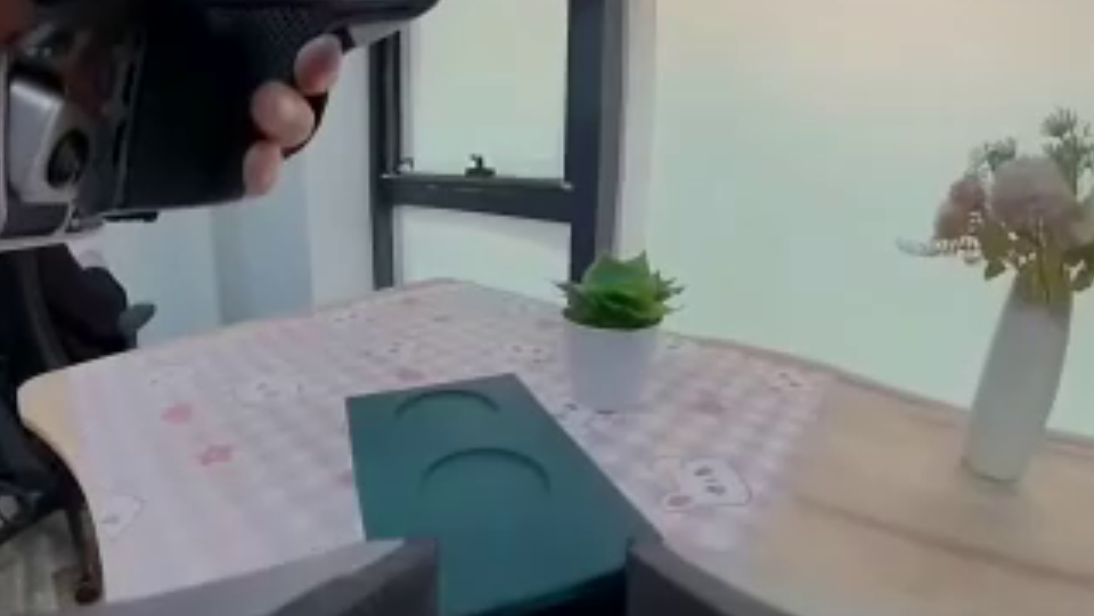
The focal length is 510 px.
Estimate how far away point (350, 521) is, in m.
0.363
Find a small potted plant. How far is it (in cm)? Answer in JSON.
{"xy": [610, 313], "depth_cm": 52.2}
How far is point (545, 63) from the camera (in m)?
1.338
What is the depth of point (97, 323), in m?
1.063
